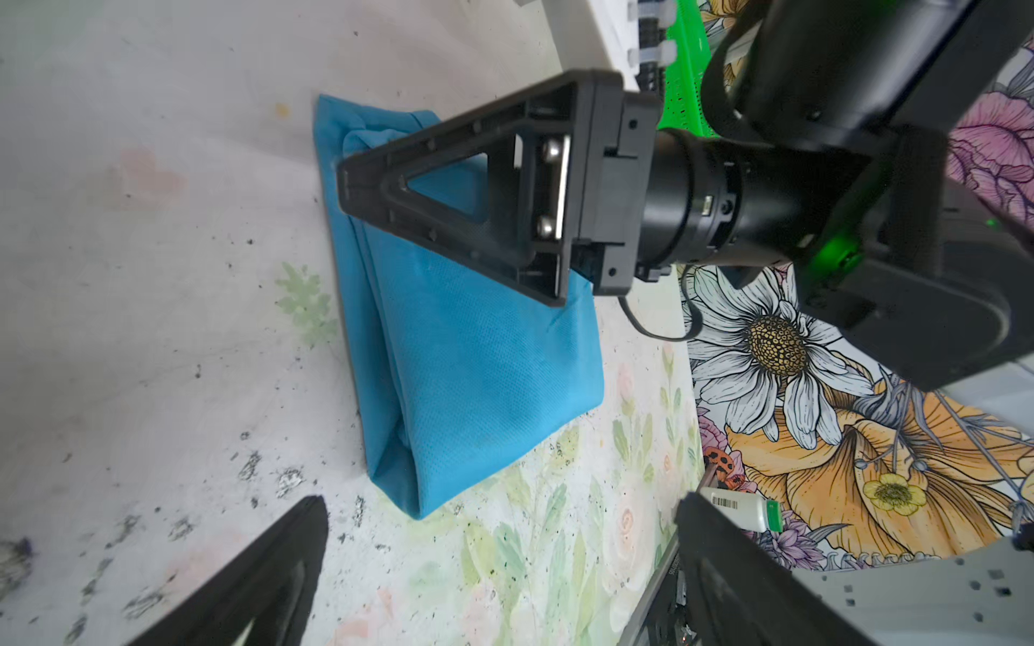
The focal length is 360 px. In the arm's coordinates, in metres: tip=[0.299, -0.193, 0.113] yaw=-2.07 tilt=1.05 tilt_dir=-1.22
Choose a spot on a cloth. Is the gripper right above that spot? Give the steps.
Cloth: pixel (479, 366)
Where the gripper would land: (323, 476)
Gap right in the image ≈ 0.055 m
Gap up in the image ≈ 0.046 m
Image right, in the arm's axes = (cos(yaw), sin(yaw)) = (cos(-2.07), sin(-2.07)) = (-0.479, -0.878)
Image up, in the arm's axes = (-sin(yaw), cos(yaw)) = (0.878, -0.479)
Move = gap right · image right + gap up · image up = 0.055 · (-0.479, -0.878) + 0.046 · (0.878, -0.479) = (0.014, -0.070) m
Goal = tip + move = (0.299, -0.193) + (0.014, -0.070) = (0.313, -0.263) m
Distance to move = √(0.014² + (-0.070)²) = 0.071 m
Lined up (within 0.02 m)? 0.071 ≥ 0.02, so no
